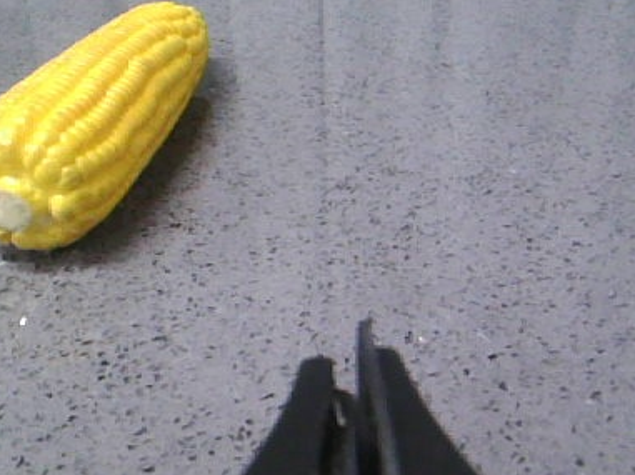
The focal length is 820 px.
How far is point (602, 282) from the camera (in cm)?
25.8
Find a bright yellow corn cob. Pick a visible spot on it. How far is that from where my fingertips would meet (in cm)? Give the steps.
Where the fingertips would meet: at (357, 417), depth ≈ 11.7 cm
Bright yellow corn cob: at (84, 129), depth ≈ 26.0 cm
Forward = object depth − fingertip depth = 26.0 − 11.7 = 14.3 cm
Right of the fingertips ≈ -8.3 cm
Down from the fingertips ≈ -5.2 cm
Straight-line distance = √(forward² + right² + down²) = √(14.3² + (-8.3)² + (-5.2)²) = 17.3 cm
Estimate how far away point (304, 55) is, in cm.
43.0
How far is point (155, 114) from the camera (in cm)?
30.3
